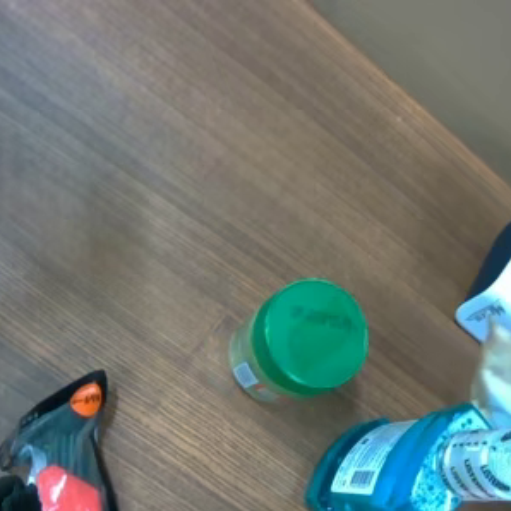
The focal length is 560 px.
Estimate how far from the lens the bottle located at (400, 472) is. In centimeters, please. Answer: 27.9 cm.
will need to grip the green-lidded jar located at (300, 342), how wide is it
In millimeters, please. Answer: 61 mm.
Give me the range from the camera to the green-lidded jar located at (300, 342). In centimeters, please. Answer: 31.8 cm.
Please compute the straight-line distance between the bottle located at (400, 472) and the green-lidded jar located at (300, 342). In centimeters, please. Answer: 9.0 cm.
